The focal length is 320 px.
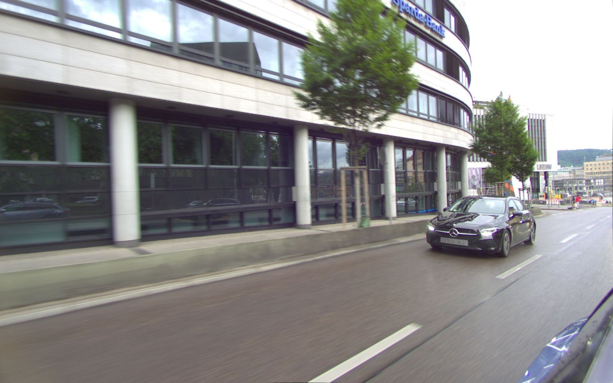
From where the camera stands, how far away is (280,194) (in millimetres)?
14752

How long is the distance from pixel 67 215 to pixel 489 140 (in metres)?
21.6

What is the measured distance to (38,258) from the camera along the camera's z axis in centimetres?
796

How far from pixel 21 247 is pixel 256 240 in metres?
6.44

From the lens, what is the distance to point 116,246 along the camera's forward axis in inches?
381

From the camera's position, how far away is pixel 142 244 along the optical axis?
986cm

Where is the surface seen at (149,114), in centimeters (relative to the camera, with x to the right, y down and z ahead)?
(-521, -241, 1081)

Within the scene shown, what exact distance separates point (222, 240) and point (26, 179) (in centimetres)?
564

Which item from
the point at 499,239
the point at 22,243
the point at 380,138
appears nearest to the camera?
the point at 499,239

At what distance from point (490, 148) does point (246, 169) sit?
15097 mm

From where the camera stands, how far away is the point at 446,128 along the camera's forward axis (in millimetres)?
23661

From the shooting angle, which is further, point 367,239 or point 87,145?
point 87,145

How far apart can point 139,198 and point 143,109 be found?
9.42 ft

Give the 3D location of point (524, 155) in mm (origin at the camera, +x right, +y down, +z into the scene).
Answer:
(19391, -2737, 27714)

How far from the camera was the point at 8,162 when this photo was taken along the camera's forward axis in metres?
8.55

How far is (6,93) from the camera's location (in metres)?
8.38

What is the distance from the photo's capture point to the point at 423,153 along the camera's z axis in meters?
24.6

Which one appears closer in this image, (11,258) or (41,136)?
(11,258)

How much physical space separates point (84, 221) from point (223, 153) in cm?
838

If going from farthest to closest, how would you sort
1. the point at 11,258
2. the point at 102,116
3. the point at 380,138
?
1. the point at 380,138
2. the point at 102,116
3. the point at 11,258

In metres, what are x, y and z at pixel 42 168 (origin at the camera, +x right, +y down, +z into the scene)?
(-7.40, -0.54, 9.03)

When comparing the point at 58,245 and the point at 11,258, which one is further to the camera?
the point at 58,245

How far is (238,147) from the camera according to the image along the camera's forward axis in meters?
16.1
